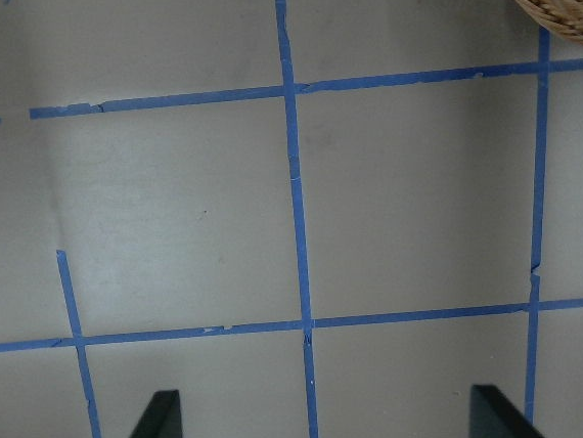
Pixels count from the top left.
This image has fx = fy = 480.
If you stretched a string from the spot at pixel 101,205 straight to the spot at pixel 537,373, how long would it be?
approximately 48.9 centimeters
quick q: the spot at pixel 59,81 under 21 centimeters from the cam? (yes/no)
no
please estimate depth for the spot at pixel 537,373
approximately 51.1 centimeters
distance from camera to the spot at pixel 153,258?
approximately 48.3 centimeters
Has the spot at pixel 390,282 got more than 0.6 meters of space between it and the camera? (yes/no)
no
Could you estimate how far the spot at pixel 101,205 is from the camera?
approximately 47.1 centimeters
